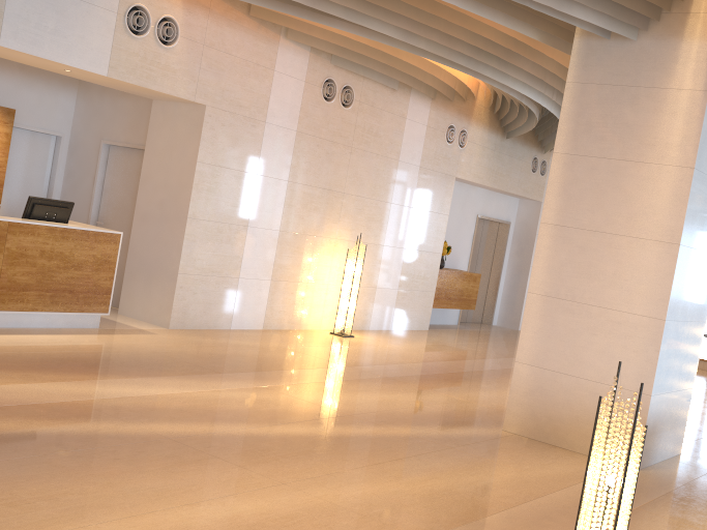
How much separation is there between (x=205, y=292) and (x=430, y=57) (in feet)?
12.5

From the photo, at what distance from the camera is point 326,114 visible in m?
12.3

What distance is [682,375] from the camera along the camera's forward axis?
7.98 metres

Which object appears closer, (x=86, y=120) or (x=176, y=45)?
(x=176, y=45)

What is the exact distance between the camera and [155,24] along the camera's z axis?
32.1ft

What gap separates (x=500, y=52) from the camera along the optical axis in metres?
10.1

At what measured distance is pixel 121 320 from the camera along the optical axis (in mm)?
10749

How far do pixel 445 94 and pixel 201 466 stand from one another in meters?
9.71

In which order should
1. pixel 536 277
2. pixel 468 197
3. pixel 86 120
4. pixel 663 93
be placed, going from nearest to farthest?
1. pixel 663 93
2. pixel 536 277
3. pixel 86 120
4. pixel 468 197

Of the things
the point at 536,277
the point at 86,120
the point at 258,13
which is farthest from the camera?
the point at 86,120

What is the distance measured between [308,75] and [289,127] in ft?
2.47

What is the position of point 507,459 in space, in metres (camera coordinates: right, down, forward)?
(1.19, 1.50, 7.04)

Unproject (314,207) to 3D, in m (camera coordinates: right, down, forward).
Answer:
(-0.52, -0.77, 12.40)

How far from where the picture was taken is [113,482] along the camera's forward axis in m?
5.01

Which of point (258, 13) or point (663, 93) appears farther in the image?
point (258, 13)

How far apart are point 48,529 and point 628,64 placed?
19.0 feet

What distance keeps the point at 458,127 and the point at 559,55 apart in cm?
449

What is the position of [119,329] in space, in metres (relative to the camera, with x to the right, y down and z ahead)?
(-2.52, 0.70, 10.07)

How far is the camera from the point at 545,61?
418 inches

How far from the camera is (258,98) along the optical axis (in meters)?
11.2

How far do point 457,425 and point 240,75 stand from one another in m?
5.18

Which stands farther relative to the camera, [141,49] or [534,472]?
[141,49]

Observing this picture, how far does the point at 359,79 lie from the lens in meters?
12.7
